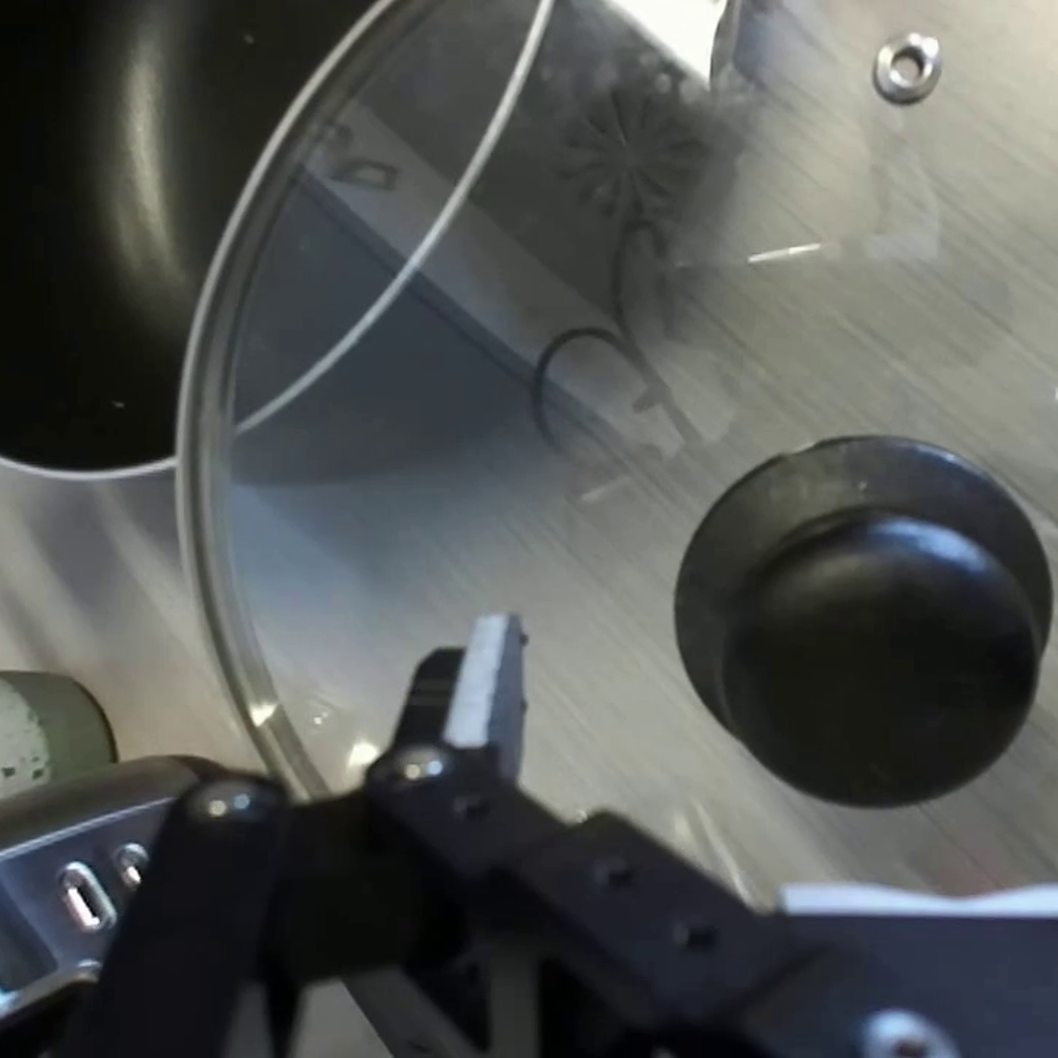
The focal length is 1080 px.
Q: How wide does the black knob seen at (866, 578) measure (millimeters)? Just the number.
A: 55
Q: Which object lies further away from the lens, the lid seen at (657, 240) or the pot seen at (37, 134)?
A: pot
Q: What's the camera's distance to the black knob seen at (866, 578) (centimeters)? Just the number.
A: 15.2
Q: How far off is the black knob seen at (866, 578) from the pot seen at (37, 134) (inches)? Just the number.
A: 12.8
